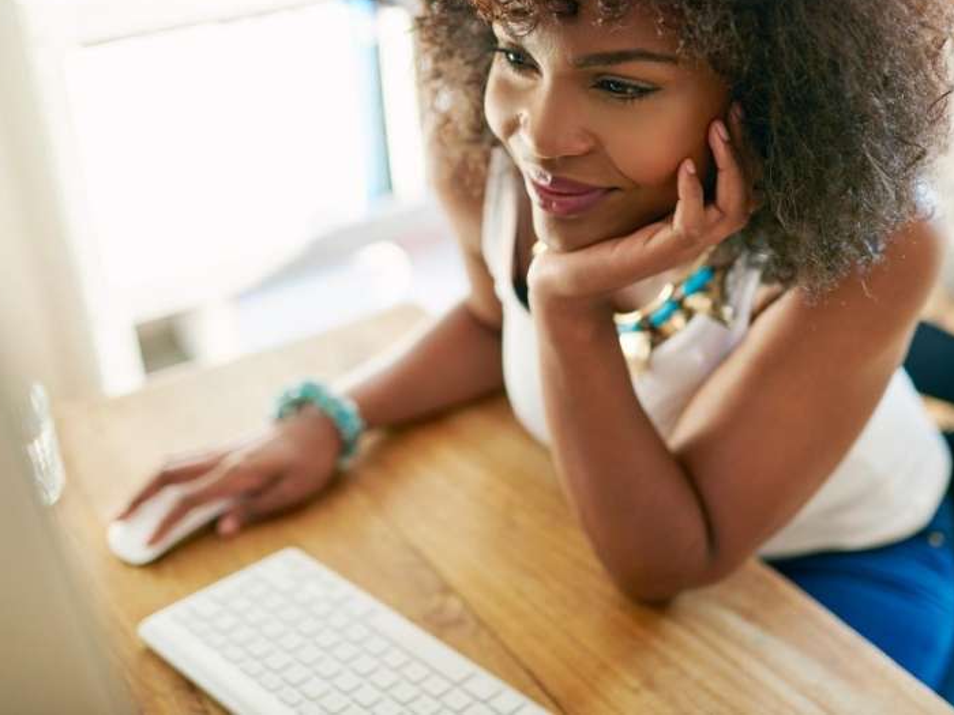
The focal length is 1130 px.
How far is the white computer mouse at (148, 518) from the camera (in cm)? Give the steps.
Opposite edges: (124, 562), (221, 501)
Actual size ≈ 9.6 cm
Apparent size = √((221 - 124)² + (562 - 501)²) = 115 px
Distance = focal length × actual size / apparent size = 1130 × 9.6 / 115 = 94.3 cm
